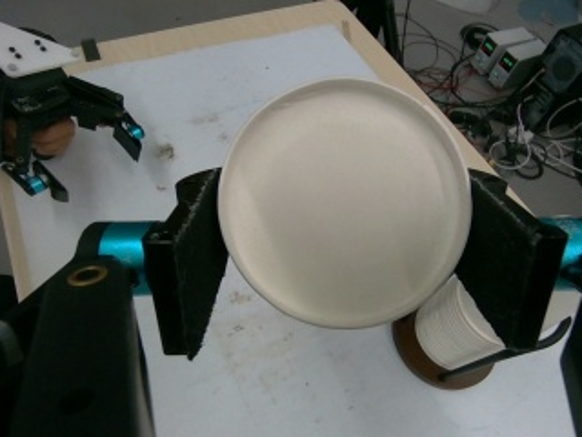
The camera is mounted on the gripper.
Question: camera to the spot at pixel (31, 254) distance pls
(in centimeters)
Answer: Roughly 40.9cm

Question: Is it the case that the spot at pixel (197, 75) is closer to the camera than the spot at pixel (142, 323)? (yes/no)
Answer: No

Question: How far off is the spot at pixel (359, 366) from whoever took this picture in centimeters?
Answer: Roughly 37.9cm

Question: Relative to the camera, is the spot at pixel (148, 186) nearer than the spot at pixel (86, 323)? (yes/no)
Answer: No

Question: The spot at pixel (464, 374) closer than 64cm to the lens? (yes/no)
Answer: Yes

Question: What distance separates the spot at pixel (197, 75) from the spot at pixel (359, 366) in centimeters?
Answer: Roughly 44.4cm

